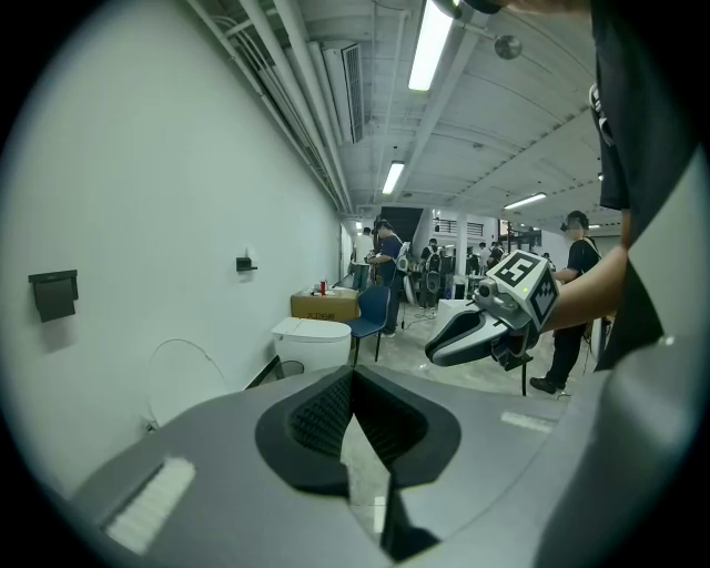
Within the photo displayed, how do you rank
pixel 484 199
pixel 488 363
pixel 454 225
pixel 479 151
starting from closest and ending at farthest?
pixel 488 363 → pixel 479 151 → pixel 484 199 → pixel 454 225

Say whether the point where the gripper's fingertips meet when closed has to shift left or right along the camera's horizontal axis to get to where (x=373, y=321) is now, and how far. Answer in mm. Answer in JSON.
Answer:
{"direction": "right", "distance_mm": 219}

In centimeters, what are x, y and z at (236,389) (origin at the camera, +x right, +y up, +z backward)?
(-84.4, -78.8, -96.9)

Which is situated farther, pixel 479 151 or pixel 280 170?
pixel 479 151

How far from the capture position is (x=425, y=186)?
10.760ft

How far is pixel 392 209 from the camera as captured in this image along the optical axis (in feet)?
14.602

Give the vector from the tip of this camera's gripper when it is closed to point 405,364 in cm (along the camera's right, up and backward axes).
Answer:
(55.8, -81.2, -152.5)

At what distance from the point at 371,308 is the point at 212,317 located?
141.9cm

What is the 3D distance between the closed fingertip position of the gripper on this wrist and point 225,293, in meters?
1.191

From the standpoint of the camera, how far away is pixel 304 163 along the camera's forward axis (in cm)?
208.9

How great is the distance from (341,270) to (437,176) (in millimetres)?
3227

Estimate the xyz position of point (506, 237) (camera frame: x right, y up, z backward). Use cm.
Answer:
(420.8, 122.7, -355.4)

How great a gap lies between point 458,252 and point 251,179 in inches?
179.50

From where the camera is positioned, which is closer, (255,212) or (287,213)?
(255,212)

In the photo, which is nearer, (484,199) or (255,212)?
(255,212)

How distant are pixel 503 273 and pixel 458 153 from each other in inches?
119.17

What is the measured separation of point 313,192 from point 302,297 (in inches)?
70.64

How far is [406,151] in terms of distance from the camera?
2136 millimetres

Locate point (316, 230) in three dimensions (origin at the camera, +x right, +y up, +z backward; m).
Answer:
(-0.628, 0.943, -2.897)

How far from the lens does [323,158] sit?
6.304 feet

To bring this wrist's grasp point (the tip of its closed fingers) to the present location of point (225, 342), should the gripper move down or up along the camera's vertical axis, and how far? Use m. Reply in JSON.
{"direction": "down", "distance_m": 0.342}

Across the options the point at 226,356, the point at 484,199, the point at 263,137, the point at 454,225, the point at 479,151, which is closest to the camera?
the point at 226,356

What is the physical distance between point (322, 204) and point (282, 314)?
2.372 meters

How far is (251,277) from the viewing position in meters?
1.229

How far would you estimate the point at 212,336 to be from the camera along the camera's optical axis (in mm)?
823

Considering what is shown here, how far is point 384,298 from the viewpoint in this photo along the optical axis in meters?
1.686

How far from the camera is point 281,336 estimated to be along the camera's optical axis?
1.280 meters
